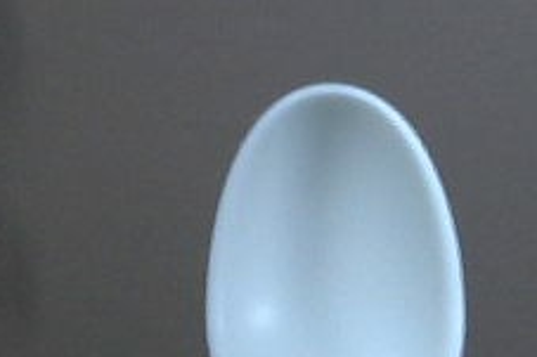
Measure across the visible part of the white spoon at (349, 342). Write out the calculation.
Physical size ≈ 3.6 cm
Edges: (209, 342), (462, 342)
Apparent size = 462 - 209 = 253 px
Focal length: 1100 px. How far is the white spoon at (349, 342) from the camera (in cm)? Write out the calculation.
Distance from the camera = focal length · physical size / apparent size = 1100 · 3.6 / 253 = 15.7 cm
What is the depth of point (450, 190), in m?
0.261
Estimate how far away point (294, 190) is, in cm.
16.3
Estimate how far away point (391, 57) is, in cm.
26.0
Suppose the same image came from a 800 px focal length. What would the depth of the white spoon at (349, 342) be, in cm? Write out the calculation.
Distance from the camera = focal length · physical size / apparent size = 800 · 3.6 / 253 = 11.4 cm
